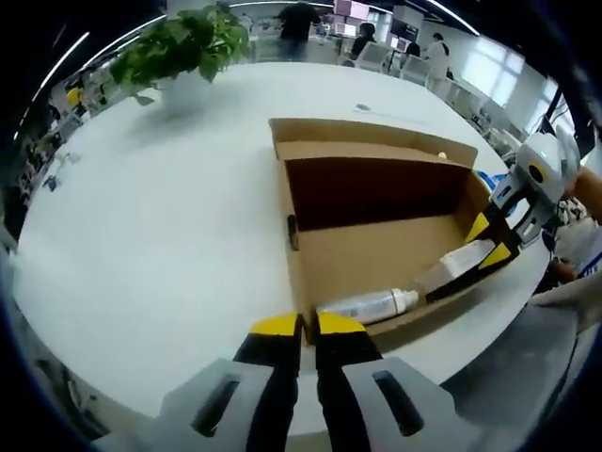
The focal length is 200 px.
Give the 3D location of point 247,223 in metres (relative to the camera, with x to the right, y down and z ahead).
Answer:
(-0.073, -0.001, 0.235)

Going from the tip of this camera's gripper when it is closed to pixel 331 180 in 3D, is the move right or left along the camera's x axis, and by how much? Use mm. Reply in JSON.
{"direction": "right", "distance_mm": 27}

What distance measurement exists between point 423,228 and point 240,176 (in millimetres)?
280

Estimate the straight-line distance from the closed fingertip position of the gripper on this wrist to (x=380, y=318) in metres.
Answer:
0.088

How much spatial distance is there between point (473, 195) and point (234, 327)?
367 mm

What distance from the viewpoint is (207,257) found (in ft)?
0.677

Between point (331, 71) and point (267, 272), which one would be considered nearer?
point (267, 272)

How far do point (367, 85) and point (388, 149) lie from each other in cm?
51.2

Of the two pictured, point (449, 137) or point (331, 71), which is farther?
point (331, 71)

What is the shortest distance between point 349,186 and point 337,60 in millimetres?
2888

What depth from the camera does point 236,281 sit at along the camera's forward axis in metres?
0.197

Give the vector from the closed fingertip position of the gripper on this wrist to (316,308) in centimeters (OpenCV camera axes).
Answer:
(1.1, 2.7, 4.9)

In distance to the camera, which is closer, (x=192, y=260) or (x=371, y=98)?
(x=192, y=260)

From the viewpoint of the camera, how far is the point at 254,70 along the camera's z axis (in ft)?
2.060

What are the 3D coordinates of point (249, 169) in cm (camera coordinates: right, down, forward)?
(-8.8, -8.3, 28.6)

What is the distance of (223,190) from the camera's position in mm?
260

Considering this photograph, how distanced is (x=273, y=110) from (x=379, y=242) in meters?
0.371

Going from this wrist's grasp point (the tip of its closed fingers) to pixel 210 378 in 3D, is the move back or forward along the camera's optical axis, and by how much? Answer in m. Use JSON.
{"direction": "back", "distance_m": 0.080}

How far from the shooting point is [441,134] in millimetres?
466

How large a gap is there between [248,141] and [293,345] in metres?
0.338

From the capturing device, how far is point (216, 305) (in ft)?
0.589

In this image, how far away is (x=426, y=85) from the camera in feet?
7.287

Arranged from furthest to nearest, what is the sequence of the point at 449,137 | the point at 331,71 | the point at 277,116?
the point at 331,71
the point at 449,137
the point at 277,116

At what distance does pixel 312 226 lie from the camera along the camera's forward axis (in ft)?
0.779

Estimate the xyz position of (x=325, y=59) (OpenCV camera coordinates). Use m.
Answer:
(0.267, -2.425, 2.181)

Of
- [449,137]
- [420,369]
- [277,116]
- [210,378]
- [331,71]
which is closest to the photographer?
[210,378]

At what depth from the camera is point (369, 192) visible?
0.227 m
